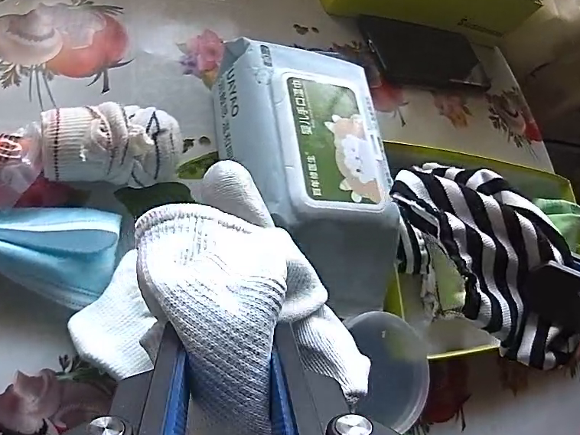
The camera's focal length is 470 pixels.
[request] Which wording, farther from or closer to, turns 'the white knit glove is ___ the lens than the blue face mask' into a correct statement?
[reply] Closer to
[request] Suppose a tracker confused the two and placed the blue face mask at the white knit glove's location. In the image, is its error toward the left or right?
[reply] Right
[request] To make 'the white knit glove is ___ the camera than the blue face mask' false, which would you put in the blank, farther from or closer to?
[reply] Farther from
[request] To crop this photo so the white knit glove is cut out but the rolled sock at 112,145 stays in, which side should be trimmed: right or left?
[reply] Right
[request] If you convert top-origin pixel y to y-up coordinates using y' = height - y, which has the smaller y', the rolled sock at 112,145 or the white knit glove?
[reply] The white knit glove
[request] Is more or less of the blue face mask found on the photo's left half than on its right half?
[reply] More
